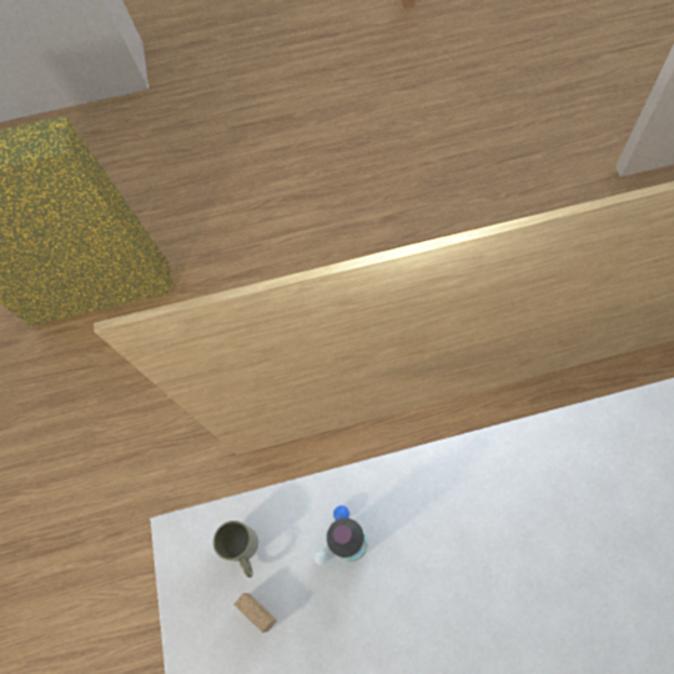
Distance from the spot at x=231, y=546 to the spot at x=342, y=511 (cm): 23.3 cm
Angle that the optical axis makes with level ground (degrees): 65°
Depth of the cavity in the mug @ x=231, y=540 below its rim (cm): 6.8 cm
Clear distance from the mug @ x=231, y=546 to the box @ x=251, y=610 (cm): 2.7 cm
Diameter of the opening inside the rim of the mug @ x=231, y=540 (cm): 6.6 cm
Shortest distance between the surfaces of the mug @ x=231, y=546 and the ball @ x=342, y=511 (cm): 15.6 cm
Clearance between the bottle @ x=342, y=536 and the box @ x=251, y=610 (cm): 16.1 cm
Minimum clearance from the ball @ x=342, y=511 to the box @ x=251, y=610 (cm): 20.8 cm
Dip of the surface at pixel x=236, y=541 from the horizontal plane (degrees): 0°
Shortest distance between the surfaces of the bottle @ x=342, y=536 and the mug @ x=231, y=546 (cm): 14.9 cm
